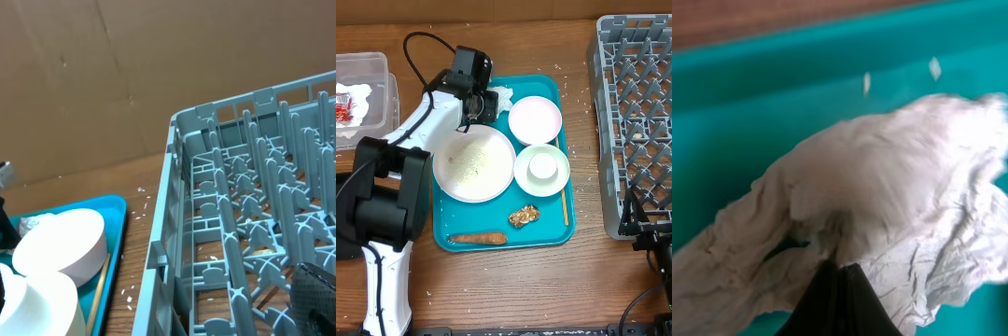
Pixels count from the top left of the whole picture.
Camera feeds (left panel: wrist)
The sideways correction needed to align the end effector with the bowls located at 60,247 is 104 mm to the left.
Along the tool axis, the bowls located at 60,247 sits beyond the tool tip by 218 mm.
